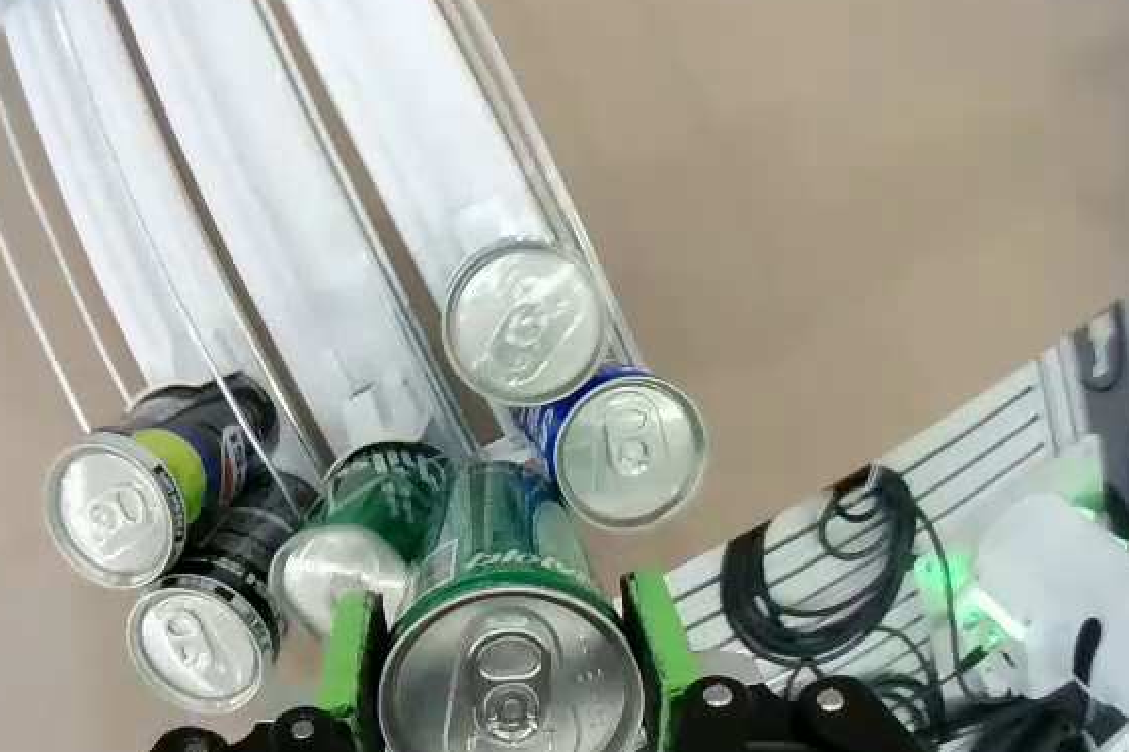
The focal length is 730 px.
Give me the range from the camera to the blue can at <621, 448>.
0.232 m
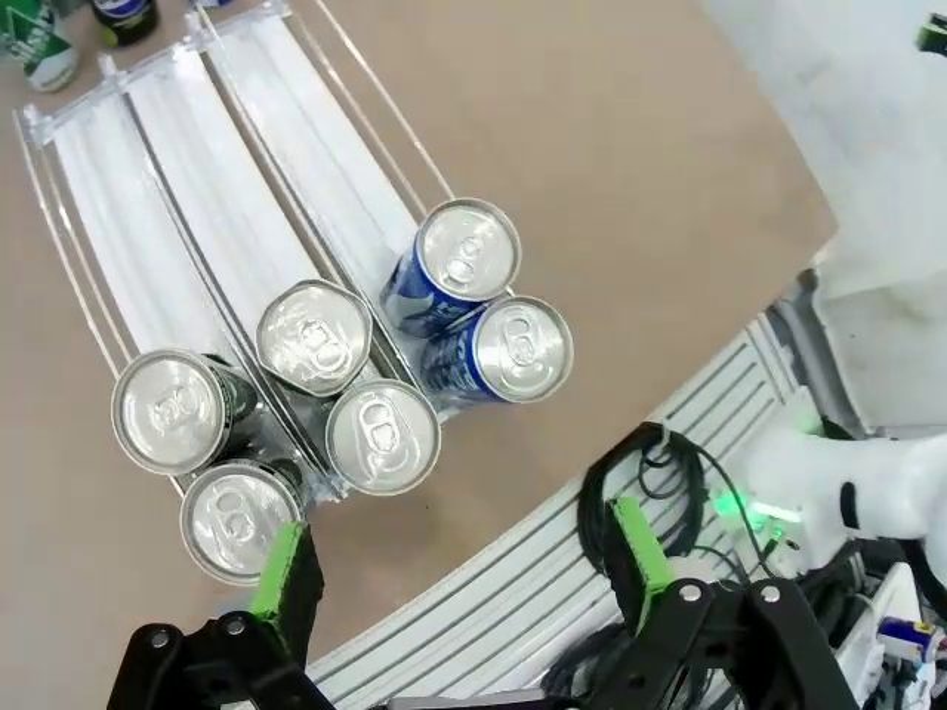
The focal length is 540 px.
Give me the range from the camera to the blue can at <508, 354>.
0.250 m
